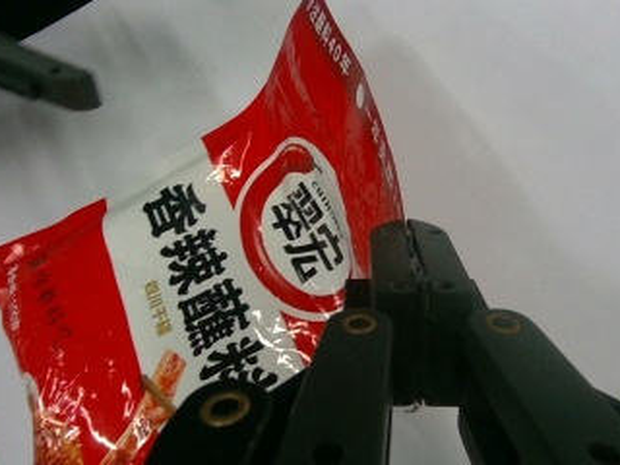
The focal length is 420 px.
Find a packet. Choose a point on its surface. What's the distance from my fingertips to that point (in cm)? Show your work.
Where the fingertips would meet: at (402, 256), depth ~ 11.2 cm
Packet: at (171, 293), depth ~ 18.2 cm
Ahead = object depth - fingertip depth = 18.2 - 11.2 = 7.0 cm
Right of the fingertips ~ -9.5 cm
Down from the fingertips ~ 2.0 cm
Distance = sqrt(ahead**2 + right**2 + down**2) = sqrt(7.0**2 + (-9.5)**2 + 2.0**2) = 12.0 cm
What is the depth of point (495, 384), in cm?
6.1
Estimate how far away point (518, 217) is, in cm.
17.2
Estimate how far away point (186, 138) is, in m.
0.23
